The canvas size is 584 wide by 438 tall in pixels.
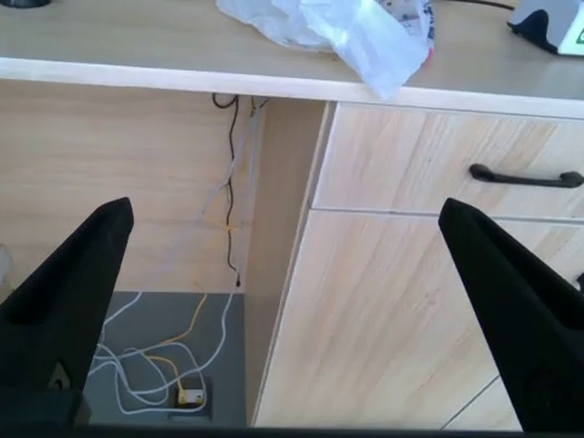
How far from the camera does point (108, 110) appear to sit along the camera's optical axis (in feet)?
2.741

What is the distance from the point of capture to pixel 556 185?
0.448 metres

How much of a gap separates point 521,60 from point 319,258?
1.037 ft

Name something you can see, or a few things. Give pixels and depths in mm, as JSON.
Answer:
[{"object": "floor", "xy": [163, 372], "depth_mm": 1085}]

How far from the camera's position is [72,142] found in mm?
876

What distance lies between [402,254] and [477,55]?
240 millimetres

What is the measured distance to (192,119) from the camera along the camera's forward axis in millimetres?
874

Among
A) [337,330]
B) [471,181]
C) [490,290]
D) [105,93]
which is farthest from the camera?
[105,93]

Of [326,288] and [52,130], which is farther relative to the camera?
[52,130]

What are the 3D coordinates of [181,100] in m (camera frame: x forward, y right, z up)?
(0.842, -0.234, 0.251)

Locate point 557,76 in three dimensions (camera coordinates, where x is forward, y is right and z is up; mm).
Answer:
(444, 274, 148)

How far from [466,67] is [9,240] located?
45.66 inches

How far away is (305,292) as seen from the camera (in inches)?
21.99

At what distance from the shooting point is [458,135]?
1.333 feet

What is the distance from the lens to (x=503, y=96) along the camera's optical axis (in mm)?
382

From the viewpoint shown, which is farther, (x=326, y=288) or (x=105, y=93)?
(x=105, y=93)

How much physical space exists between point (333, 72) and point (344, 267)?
255 millimetres

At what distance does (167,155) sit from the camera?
925 mm
